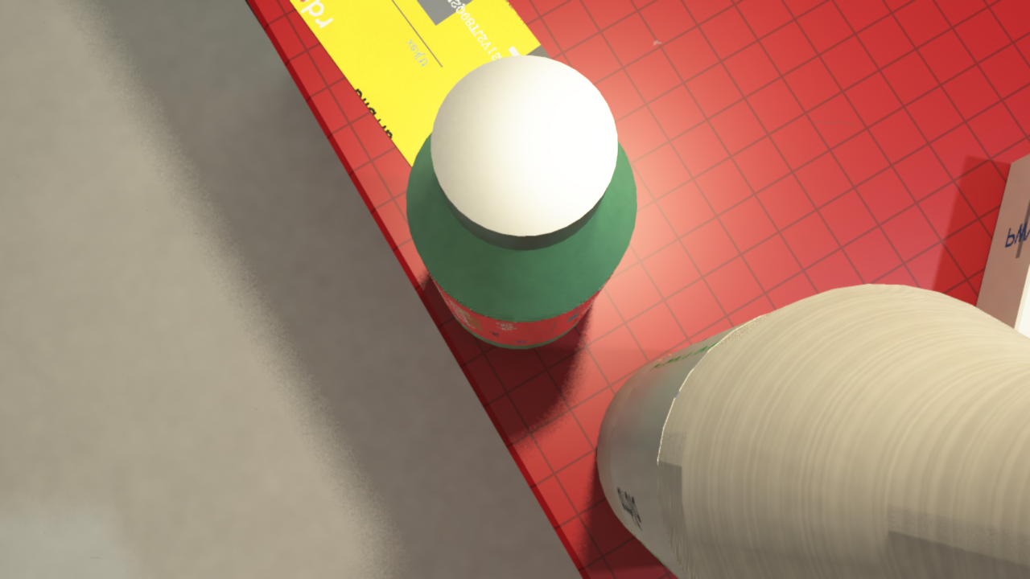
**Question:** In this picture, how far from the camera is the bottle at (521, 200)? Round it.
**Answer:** In camera coordinates, the bottle at (521, 200) has a depth of 15 cm.

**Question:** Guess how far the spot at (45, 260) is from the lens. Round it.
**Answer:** Seen from the camera, the spot at (45, 260) lies at a depth of 92 cm.

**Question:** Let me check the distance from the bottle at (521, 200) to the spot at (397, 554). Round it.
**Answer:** The 3D distance between the bottle at (521, 200) and the spot at (397, 554) comes to 78 cm.

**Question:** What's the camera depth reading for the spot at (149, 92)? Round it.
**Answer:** The camera sees the spot at (149, 92) at a depth of 94 cm.

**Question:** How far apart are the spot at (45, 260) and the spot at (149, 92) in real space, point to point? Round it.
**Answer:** The direct distance between the spot at (45, 260) and the spot at (149, 92) works out to 19 cm.

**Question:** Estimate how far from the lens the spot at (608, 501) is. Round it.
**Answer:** The spot at (608, 501) appears at a camera distance of 27 cm.

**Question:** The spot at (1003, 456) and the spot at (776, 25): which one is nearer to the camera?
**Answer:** Depth-wise, of the spot at (1003, 456) and the spot at (776, 25), the nearer is the spot at (1003, 456).

